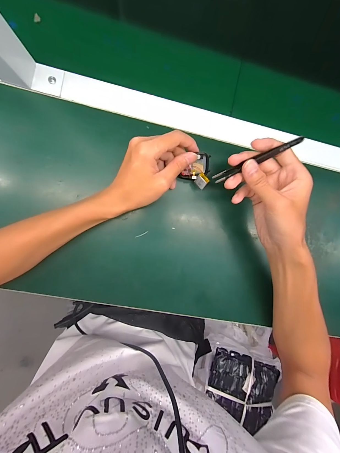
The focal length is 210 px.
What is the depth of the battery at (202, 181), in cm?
30.8
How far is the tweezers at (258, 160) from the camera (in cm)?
25.5
